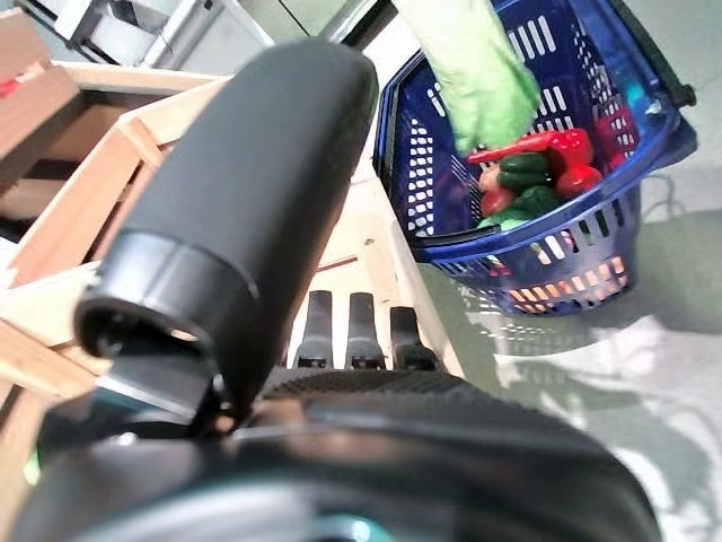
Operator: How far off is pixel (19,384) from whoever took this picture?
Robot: Around 0.302 m.
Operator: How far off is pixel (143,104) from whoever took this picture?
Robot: Around 0.603 m.
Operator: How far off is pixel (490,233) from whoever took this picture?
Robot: Around 0.336 m.
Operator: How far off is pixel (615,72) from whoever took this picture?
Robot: Around 0.315 m.
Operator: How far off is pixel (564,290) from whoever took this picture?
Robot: Around 0.440 m.
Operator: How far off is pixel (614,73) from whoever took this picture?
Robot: Around 0.315 m.
